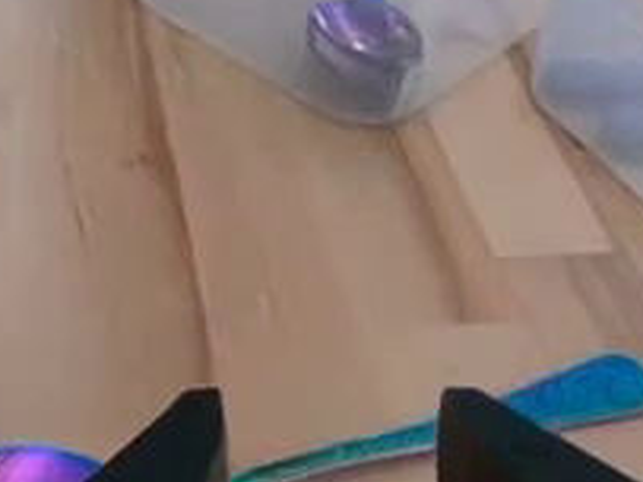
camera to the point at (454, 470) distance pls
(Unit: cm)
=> Approximately 10.3 centimeters.
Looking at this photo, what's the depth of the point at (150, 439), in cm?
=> Somewhere near 9.1 centimeters.
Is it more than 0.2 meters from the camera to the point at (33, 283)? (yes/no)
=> yes
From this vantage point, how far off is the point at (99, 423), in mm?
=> It's 257 millimeters away.
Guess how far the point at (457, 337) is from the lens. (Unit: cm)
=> 30.0 centimeters, roughly.
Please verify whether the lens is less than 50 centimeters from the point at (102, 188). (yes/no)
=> yes
